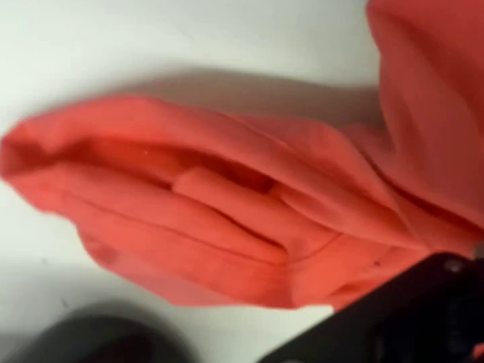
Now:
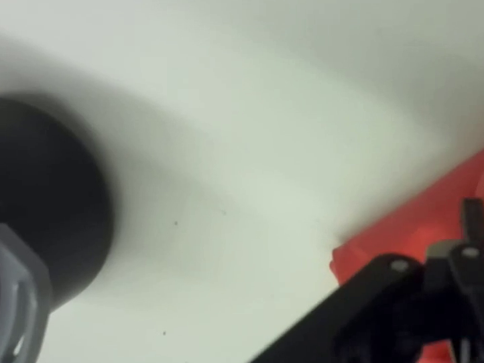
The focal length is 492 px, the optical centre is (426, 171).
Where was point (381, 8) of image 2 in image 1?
hidden
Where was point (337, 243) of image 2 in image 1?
hidden
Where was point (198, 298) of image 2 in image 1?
out of view
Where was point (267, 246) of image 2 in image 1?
out of view
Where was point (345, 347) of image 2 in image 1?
on the gripper
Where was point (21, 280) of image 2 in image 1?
out of view
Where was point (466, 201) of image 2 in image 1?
on the gripper
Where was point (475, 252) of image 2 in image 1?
on the gripper
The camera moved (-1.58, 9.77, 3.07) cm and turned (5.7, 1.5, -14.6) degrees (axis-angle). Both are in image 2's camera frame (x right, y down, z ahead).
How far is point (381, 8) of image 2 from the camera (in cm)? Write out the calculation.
Same point in image 1: hidden, so can't triangulate
Depth by eye ≈ 22.7 cm
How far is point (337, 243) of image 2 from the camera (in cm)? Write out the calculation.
Same point in image 1: hidden, so can't triangulate
Depth by eye ≈ 25.5 cm
